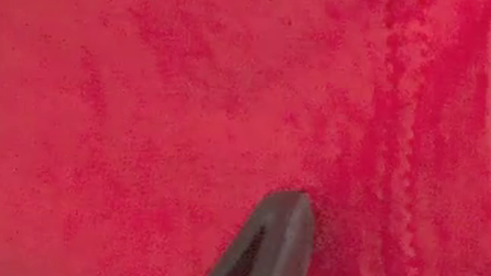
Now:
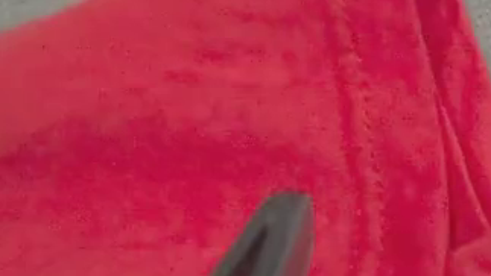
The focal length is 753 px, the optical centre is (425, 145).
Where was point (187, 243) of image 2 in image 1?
out of view
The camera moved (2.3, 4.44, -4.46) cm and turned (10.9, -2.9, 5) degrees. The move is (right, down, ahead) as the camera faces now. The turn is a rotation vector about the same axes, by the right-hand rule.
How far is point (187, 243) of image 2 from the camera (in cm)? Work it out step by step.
Match in image 1: out of view, so can't triangulate
Depth by eye ≈ 13.8 cm
